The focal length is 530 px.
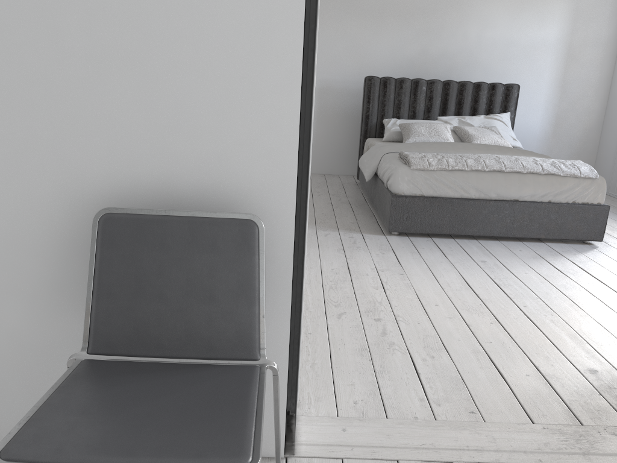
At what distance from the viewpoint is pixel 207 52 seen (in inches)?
51.7

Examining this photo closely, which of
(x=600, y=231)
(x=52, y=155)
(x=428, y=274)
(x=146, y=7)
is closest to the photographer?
(x=146, y=7)

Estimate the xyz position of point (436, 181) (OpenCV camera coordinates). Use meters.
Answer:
(0.94, -0.35, 3.91)

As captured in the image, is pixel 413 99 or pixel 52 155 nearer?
pixel 52 155

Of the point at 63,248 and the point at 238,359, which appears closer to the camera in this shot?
the point at 238,359

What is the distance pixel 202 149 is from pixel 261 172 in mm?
162

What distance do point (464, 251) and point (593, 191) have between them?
111 cm

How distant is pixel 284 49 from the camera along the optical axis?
1316 mm

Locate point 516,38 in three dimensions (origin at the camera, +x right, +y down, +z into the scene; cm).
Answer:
(235, -217, 606)

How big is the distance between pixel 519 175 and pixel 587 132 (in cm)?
311

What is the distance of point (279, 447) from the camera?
1.47 meters

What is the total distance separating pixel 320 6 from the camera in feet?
19.4

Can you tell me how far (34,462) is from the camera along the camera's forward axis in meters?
0.94

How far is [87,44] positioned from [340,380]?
146 cm

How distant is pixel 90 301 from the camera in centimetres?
132

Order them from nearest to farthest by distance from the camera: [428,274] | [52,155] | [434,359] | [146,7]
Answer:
[146,7], [52,155], [434,359], [428,274]

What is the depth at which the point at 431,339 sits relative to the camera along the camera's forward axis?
2.45m

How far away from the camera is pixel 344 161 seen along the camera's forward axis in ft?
21.0

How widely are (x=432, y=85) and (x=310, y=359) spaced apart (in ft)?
13.9

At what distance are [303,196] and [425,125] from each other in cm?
390

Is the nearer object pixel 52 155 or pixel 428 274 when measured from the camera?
pixel 52 155

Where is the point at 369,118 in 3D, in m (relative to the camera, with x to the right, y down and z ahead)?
(0.66, -1.20, 5.77)

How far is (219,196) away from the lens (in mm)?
1416
